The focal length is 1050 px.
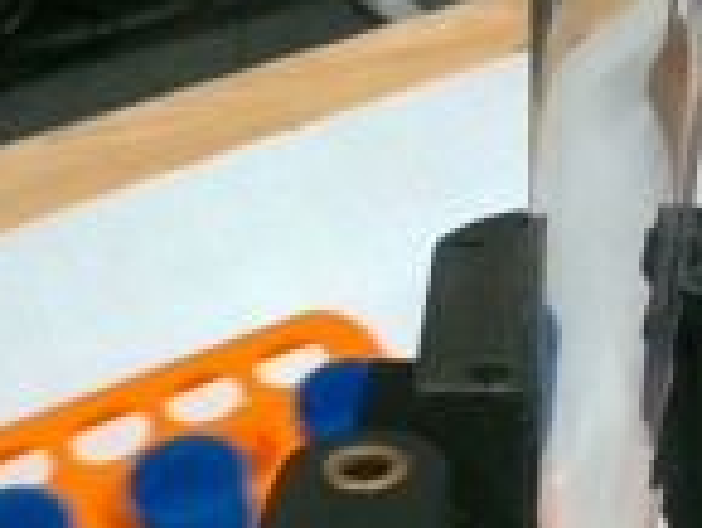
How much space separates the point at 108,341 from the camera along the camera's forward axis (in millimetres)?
352

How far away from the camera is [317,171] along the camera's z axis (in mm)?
418

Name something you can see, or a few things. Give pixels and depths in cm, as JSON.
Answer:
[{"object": "capped test tube", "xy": [602, 288], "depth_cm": 7.6}]

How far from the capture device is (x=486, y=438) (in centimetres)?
7.7

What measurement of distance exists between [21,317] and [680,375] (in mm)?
308

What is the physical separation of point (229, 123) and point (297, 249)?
0.134 m

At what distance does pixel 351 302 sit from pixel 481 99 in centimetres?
13.9

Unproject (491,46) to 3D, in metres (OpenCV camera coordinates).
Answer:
(0.073, -0.111, 0.532)

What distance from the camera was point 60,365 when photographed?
0.344 metres

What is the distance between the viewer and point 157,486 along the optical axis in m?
0.146

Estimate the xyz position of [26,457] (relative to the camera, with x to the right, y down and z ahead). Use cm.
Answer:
(-7.7, 4.7, 26.9)

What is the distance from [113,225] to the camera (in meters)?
0.402

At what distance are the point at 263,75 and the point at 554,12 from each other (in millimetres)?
470

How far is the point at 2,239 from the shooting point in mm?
401

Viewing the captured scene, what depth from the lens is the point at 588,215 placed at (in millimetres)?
73
